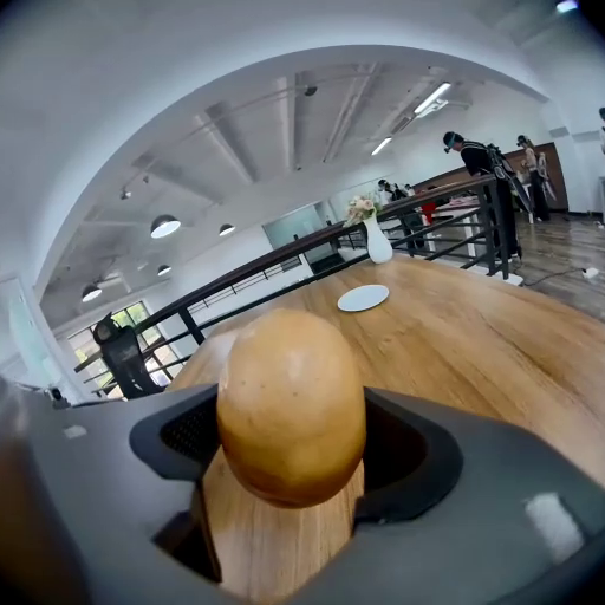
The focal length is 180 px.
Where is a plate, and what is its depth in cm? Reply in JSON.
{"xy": [365, 297], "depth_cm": 50.4}
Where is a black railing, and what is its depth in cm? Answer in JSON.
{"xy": [255, 267], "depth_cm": 98.9}
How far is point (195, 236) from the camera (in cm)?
608.1
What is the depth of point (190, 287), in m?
6.56
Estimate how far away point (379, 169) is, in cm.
511.0
